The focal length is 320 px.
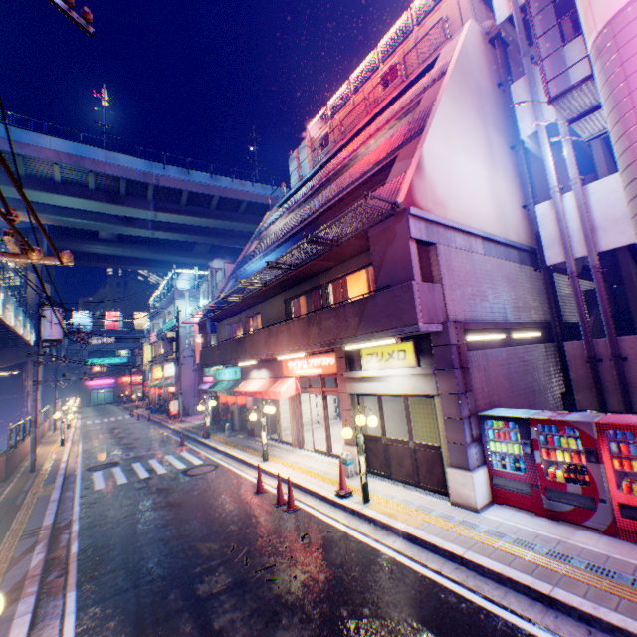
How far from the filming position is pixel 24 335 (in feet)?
106

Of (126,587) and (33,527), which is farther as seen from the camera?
(33,527)

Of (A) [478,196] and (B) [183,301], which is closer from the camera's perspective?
(A) [478,196]

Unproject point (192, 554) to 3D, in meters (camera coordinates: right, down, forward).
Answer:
(-2.78, 5.22, 7.03)

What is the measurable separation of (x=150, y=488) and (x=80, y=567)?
4892 mm

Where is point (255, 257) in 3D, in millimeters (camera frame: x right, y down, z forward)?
(-3935, -3811, 19828)

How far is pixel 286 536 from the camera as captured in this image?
7.39 meters

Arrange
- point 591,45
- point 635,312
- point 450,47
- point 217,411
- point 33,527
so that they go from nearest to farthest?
point 591,45
point 33,527
point 635,312
point 450,47
point 217,411

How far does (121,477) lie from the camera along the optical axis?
13430mm

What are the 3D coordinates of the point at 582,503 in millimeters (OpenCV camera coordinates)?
(5137, 3589, 6191)

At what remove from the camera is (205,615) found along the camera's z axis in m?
5.21

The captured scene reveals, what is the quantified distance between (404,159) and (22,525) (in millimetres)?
15414

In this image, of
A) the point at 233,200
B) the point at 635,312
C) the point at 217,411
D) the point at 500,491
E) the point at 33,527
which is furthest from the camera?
the point at 233,200

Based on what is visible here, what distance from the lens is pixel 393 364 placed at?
9.26m

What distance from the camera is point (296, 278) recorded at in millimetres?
13234

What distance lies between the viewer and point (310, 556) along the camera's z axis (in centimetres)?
653

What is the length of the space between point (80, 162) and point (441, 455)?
39.1 metres

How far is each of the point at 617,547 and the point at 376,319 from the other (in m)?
6.17

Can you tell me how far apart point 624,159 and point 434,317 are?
171 inches

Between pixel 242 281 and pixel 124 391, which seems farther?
pixel 124 391

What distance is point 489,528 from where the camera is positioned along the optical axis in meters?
6.55

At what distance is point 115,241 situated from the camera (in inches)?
1939

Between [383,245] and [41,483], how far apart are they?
53.2ft
